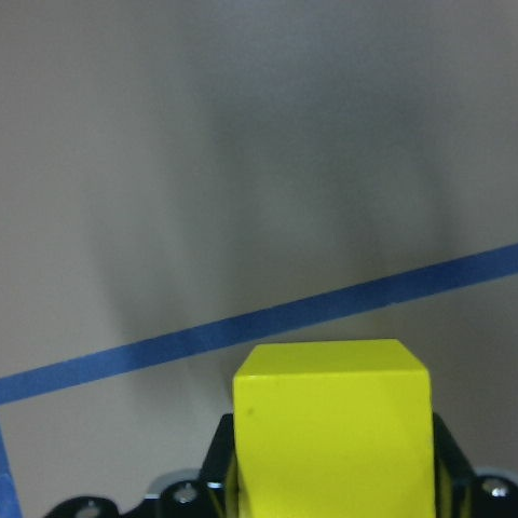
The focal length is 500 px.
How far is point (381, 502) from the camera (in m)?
0.123
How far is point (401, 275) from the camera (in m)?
0.175
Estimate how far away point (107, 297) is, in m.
0.186
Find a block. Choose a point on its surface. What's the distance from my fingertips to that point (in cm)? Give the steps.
Where the fingertips would meet: at (328, 440), depth ≈ 16.0 cm
Block: at (334, 428), depth ≈ 12.4 cm
Forward = object depth - fingertip depth = 12.4 - 16.0 = -3.6 cm
Right of the fingertips ≈ -0.2 cm
Down from the fingertips ≈ -1.6 cm
Distance = sqrt(forward^2 + right^2 + down^2) = sqrt((-3.6)^2 + (-0.2)^2 + (-1.6)^2) = 3.9 cm
